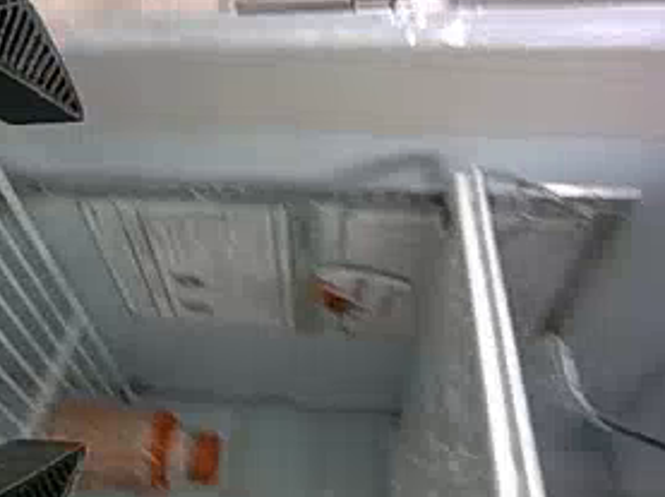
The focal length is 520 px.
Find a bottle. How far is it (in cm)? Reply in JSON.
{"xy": [147, 457], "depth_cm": 35.9}
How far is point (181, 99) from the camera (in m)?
0.278
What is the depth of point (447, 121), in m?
0.266
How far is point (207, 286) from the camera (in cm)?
40.1
